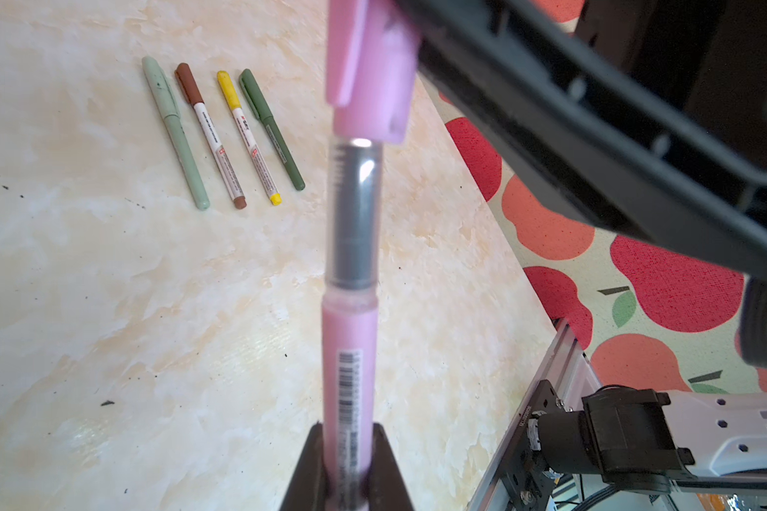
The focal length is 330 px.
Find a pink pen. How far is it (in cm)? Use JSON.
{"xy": [373, 39], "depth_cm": 5.4}
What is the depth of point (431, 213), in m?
0.501
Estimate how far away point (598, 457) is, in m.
0.351
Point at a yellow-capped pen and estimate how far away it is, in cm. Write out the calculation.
Position in the image: (225, 82)
Edges: (220, 71), (276, 205)
Apparent size = √((276 − 220)² + (205 − 71)²) = 145 px
Actual size ≈ 14.3 cm
Depth = focal length × actual size / apparent size = 330 × 14.3 / 145 = 32.5 cm
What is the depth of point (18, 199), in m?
0.204
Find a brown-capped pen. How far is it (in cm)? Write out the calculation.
Position in the image: (186, 78)
Edges: (179, 64), (241, 208)
Apparent size = √((241 − 179)² + (208 − 64)²) = 157 px
Actual size ≈ 14.2 cm
Depth = focal length × actual size / apparent size = 330 × 14.2 / 157 = 29.8 cm
